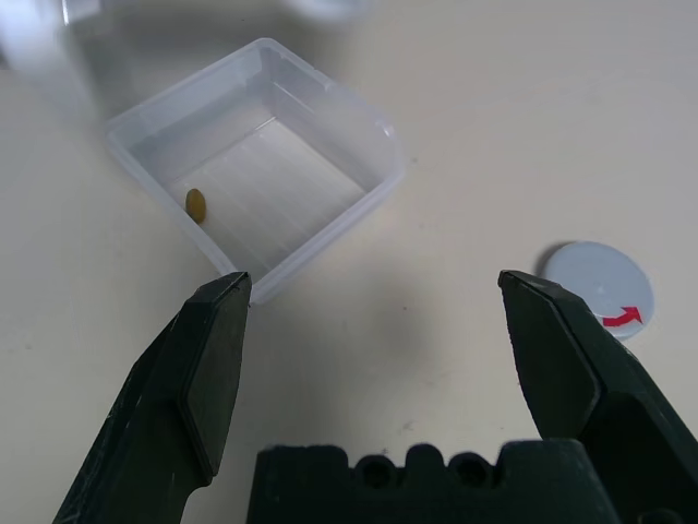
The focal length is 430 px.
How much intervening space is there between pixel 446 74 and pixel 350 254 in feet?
0.52

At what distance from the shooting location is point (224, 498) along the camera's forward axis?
170mm

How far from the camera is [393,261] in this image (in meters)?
0.22

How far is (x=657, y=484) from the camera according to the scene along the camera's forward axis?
67 millimetres

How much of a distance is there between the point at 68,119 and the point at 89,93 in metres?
0.03

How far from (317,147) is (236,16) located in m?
0.16

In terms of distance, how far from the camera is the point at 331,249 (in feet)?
0.74

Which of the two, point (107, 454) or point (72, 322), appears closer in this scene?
point (107, 454)

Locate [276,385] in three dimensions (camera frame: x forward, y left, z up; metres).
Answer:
(0.192, 0.029, -0.056)

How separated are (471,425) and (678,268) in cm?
14.0

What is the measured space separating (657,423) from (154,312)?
0.20 meters

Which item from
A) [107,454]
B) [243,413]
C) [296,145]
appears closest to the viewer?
[107,454]

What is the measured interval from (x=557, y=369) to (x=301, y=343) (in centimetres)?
13.1

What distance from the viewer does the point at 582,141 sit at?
0.26 m

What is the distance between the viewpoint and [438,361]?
0.20 metres

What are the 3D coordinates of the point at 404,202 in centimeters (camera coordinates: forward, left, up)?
(24.1, -3.6, 3.3)

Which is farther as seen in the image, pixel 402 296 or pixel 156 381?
pixel 402 296

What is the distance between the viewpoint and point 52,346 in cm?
20.3

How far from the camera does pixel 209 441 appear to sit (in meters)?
0.09

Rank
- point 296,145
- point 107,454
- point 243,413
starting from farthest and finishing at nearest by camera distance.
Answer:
point 296,145, point 243,413, point 107,454

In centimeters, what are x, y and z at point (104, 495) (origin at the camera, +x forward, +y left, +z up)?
(6.2, 3.5, -3.4)

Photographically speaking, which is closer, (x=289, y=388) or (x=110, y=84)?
(x=289, y=388)

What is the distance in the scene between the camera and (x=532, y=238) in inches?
8.93
